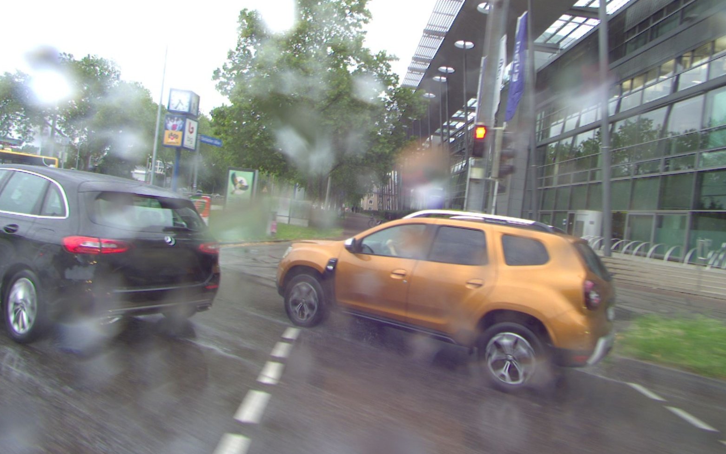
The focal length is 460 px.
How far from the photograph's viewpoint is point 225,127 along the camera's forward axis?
30.6 meters

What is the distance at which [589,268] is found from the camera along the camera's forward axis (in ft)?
14.0

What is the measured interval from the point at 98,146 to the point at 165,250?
71.1 m

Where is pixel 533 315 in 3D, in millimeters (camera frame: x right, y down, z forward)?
(1622, 806, 4339)

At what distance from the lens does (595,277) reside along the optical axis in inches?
166

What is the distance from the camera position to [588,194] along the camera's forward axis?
32879 mm

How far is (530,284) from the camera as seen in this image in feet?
14.6

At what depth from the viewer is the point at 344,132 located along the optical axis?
27522 mm

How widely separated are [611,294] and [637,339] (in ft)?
8.79

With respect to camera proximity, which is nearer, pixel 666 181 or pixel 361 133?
pixel 666 181

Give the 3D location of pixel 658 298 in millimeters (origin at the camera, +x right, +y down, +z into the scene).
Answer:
(8367, 1945, 12737)

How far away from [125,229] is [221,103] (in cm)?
2863

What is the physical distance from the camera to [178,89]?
779 inches

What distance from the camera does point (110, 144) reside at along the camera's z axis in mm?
65297

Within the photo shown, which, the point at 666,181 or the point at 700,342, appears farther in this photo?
the point at 666,181

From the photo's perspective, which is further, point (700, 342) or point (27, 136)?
point (27, 136)

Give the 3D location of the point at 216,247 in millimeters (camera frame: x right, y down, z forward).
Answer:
(-1459, 190, 4630)

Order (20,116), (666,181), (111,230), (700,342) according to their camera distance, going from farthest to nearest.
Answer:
(20,116) → (666,181) → (700,342) → (111,230)

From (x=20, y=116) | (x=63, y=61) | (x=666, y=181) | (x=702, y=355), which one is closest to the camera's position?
(x=702, y=355)

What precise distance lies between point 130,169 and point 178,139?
63577 mm

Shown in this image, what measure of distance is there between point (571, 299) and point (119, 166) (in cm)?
7918

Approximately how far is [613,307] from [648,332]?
13.3 feet

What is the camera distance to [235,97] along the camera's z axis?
3240 cm
